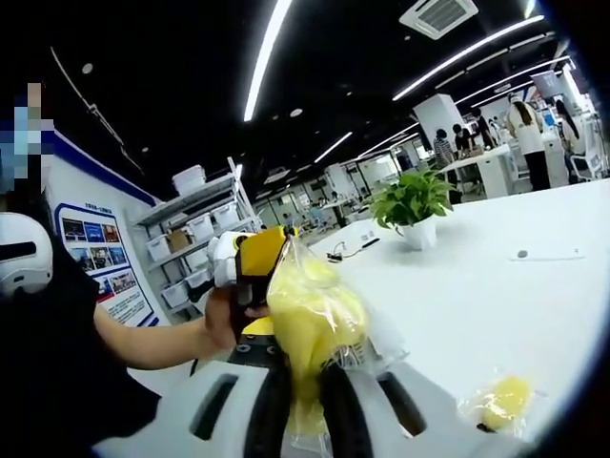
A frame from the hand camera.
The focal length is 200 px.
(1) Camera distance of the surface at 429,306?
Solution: Around 426 mm
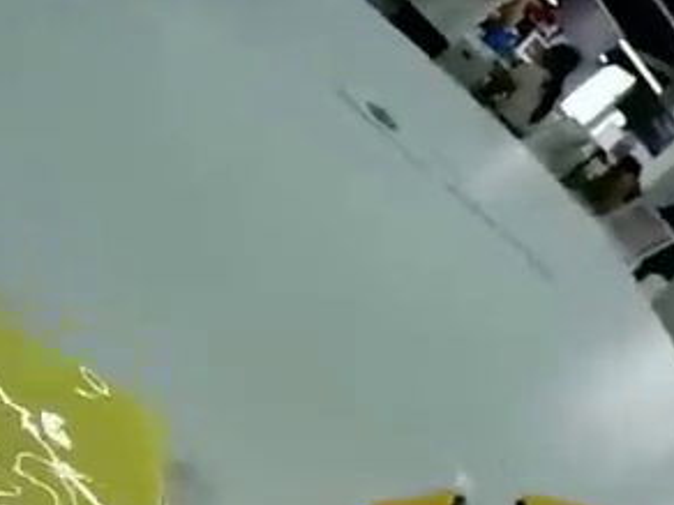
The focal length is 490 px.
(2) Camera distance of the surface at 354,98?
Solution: Around 426 mm
